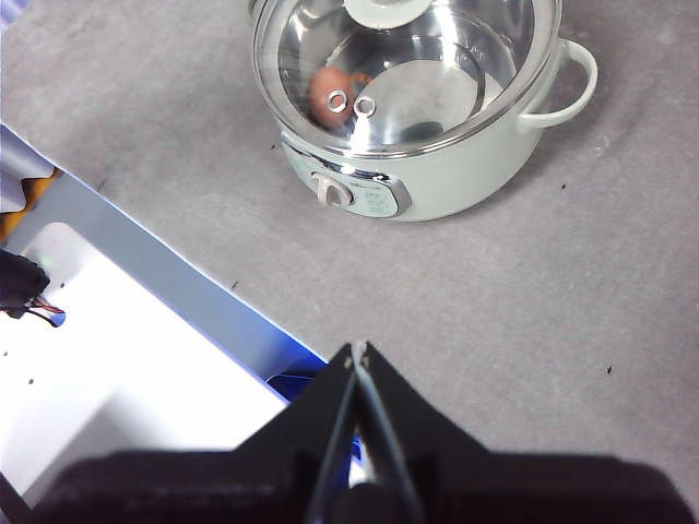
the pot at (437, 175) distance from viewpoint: 14.6 inches
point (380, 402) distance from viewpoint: 3.8 inches
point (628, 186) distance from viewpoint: 17.3 inches
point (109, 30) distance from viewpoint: 26.0 inches
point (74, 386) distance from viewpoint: 20.9 inches
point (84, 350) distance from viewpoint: 21.9 inches
